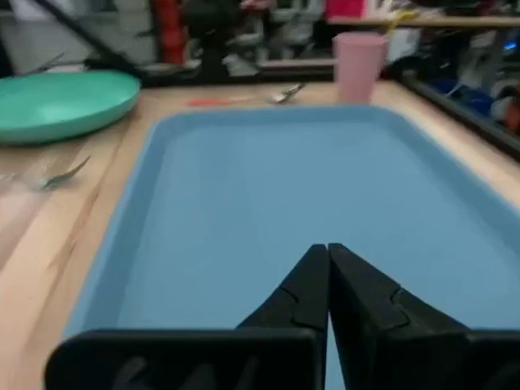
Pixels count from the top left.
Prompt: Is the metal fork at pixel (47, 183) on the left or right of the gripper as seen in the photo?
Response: left

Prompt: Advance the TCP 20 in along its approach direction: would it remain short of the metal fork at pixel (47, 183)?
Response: no

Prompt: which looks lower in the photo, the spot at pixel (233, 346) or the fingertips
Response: the spot at pixel (233, 346)

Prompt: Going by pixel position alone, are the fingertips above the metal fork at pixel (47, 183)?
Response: no

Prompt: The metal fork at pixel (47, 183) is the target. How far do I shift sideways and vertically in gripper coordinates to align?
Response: left: 10.8 in and down: 2.4 in

